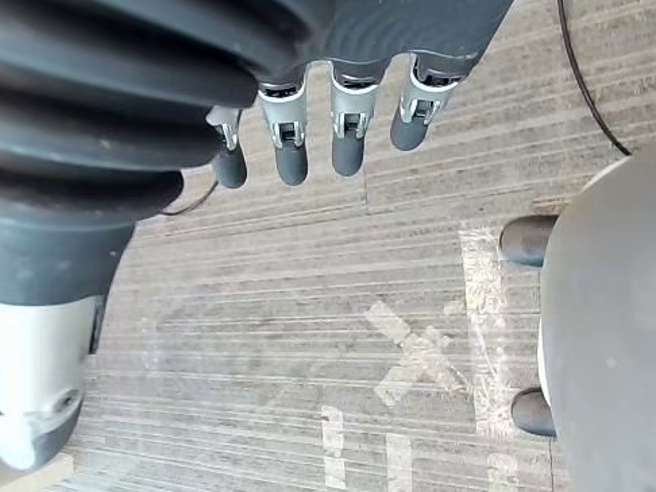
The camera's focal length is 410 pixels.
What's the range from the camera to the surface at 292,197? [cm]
69.9 centimeters.

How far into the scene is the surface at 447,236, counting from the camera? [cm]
It's 61.7 centimeters away.

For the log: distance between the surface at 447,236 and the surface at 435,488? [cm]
I'd say 38.8 centimeters.

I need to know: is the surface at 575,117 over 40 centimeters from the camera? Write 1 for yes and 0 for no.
1

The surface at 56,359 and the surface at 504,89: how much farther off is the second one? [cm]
About 49.6 centimeters further away.

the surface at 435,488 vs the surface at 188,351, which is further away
The surface at 188,351 is farther.

